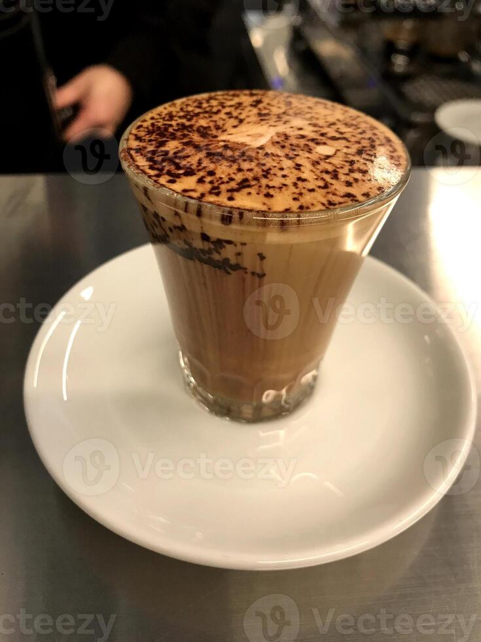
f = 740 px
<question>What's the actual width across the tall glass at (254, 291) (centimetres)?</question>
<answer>8.1 cm</answer>
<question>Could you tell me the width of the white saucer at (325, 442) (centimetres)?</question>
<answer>15.0 cm</answer>
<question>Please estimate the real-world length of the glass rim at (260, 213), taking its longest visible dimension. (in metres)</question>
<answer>0.074 m</answer>
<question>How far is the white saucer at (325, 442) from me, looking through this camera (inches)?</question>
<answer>10.1 in</answer>
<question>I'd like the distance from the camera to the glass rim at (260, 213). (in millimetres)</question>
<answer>197 mm</answer>
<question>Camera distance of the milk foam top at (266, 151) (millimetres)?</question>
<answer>225 mm</answer>
